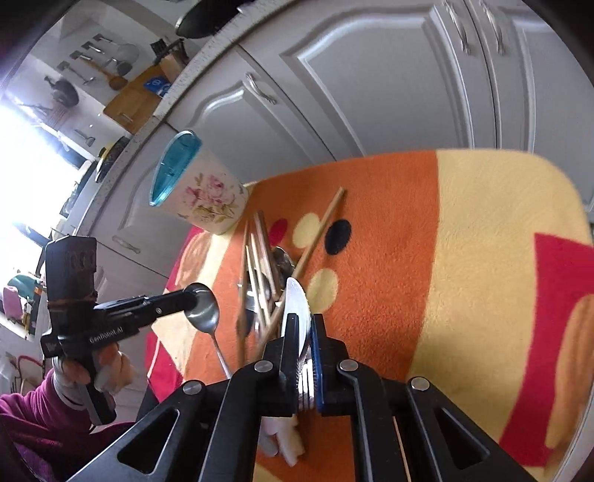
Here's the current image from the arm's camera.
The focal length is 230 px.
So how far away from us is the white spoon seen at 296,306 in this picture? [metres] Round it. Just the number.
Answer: 0.13
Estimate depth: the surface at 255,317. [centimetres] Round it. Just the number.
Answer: 22
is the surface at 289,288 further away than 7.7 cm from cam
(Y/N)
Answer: Y.
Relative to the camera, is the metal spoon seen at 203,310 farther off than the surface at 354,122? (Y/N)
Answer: N.
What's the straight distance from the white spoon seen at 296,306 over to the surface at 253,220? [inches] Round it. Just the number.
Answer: 8
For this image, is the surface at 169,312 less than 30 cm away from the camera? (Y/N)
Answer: Y.
